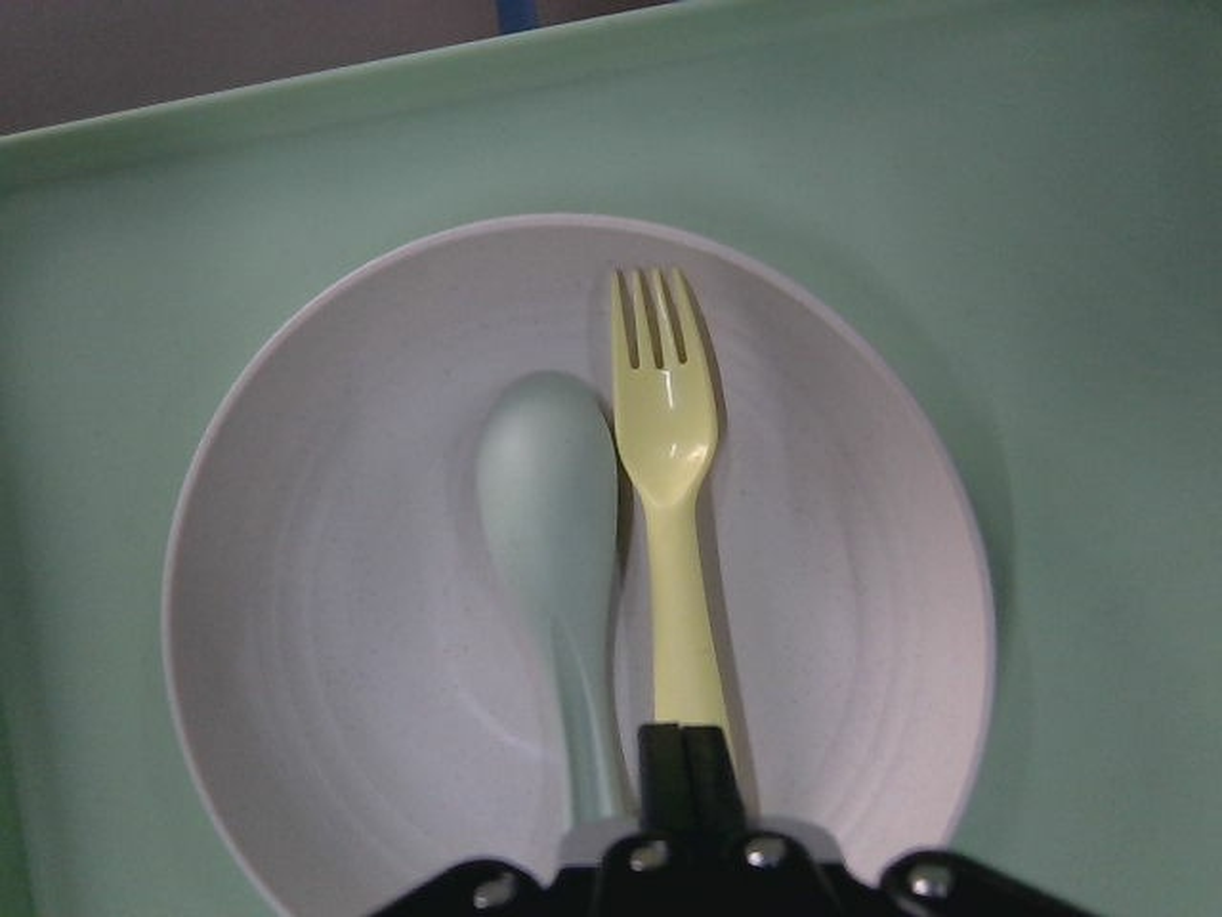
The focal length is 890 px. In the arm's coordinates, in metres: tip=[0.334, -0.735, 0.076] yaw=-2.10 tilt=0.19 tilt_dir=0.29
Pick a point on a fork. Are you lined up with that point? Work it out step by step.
Fork: at (663, 381)
Going straight down, the gripper lands at: (698, 701)
Offset right in the image ≈ -0.006 m
Offset up in the image ≈ 0.078 m
Image right, in the arm's axes = (cos(yaw), sin(yaw)) = (cos(-2.10), sin(-2.10)) = (-0.505, -0.863)
Image up, in the arm's axes = (-sin(yaw), cos(yaw)) = (0.863, -0.505)
Move = offset right × image right + offset up × image up = -0.006 × (-0.505, -0.863) + 0.078 × (0.863, -0.505) = (0.070, -0.034) m
Target = tip + move = (0.334, -0.735) + (0.070, -0.034) = (0.404, -0.769) m
Length of the move = √(0.070² + (-0.034)²) = 0.078 m
Lined up (within 0.02 m)? 0.078 ≥ 0.02, so no
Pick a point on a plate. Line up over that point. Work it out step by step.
Plate: at (367, 717)
Going straight down, the gripper lands at: (698, 701)
Offset right in the image ≈ -0.090 m
Offset up in the image ≈ -0.008 m
Image right, in the arm's axes = (cos(yaw), sin(yaw)) = (cos(-2.10), sin(-2.10)) = (-0.505, -0.863)
Image up, in the arm's axes = (-sin(yaw), cos(yaw)) = (0.863, -0.505)
Move = offset right × image right + offset up × image up = -0.090 × (-0.505, -0.863) + (-0.008) × (0.863, -0.505) = (0.039, 0.082) m
Target = tip + move = (0.334, -0.735) + (0.039, 0.082) = (0.373, -0.653) m
Length of the move = √(0.039² + 0.082²) = 0.091 m
Lined up already (within 0.02 m)? 0.091 ≥ 0.02, so no
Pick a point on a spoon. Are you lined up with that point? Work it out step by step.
Spoon: at (545, 467)
Going straight down, the gripper lands at: (698, 701)
Offset right in the image ≈ -0.036 m
Offset up in the image ≈ 0.059 m
Image right, in the arm's axes = (cos(yaw), sin(yaw)) = (cos(-2.10), sin(-2.10)) = (-0.505, -0.863)
Image up, in the arm's axes = (-sin(yaw), cos(yaw)) = (0.863, -0.505)
Move = offset right × image right + offset up × image up = -0.036 × (-0.505, -0.863) + 0.059 × (0.863, -0.505) = (0.069, 0.001) m
Target = tip + move = (0.334, -0.735) + (0.069, 0.001) = (0.403, -0.734) m
Length of the move = √(0.069² + 0.001²) = 0.069 m
Lined up (within 0.02 m)? 0.069 ≥ 0.02, so no
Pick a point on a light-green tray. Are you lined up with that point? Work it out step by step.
Light-green tray: at (986, 180)
Going straight down, the gripper lands at: (698, 701)
Offset right in the image ≈ 0.072 m
Offset up in the image ≈ 0.126 m
Image right, in the arm's axes = (cos(yaw), sin(yaw)) = (cos(-2.10), sin(-2.10)) = (-0.505, -0.863)
Image up, in the arm's axes = (-sin(yaw), cos(yaw)) = (0.863, -0.505)
Move = offset right × image right + offset up × image up = 0.072 × (-0.505, -0.863) + 0.126 × (0.863, -0.505) = (0.072, -0.126) m
Target = tip + move = (0.334, -0.735) + (0.072, -0.126) = (0.406, -0.861) m
Length of the move = √(0.072² + (-0.126)²) = 0.145 m
Lined up (within 0.02 m)? 0.145 ≥ 0.02, so no
